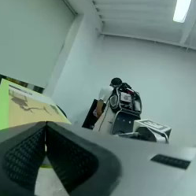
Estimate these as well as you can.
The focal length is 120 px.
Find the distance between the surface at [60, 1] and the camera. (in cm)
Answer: approximately 163 cm
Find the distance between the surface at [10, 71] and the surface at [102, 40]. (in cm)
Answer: approximately 263 cm
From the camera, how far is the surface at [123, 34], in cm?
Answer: approximately 298 cm
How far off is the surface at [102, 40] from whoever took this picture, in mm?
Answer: approximately 3163 mm
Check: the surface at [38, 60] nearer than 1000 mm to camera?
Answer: no
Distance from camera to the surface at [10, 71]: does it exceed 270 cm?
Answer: no
